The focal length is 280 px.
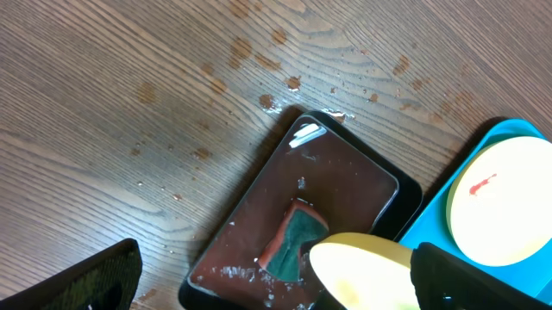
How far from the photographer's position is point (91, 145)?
299 millimetres

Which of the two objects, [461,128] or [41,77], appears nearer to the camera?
[41,77]

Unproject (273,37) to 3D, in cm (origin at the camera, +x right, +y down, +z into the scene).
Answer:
(-0.4, -13.0, 30.6)

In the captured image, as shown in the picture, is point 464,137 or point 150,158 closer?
point 150,158

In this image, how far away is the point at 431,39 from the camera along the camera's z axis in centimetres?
33.5

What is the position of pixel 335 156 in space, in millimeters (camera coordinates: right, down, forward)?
(70, 1, 342)

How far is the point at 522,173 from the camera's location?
1.277 feet

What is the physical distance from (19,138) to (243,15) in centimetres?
26.5

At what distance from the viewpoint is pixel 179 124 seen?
309 millimetres

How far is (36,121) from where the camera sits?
0.285 metres

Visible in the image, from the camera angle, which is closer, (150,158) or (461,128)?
(150,158)

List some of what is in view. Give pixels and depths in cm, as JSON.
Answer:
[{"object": "sponge", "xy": [293, 241], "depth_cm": 33.2}]

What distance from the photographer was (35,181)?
0.297 metres

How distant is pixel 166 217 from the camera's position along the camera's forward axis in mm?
329

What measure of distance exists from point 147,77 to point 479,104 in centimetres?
40.9

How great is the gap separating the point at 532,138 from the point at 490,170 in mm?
66

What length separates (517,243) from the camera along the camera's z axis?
0.407 meters

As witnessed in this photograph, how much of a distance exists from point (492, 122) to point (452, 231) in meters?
0.157
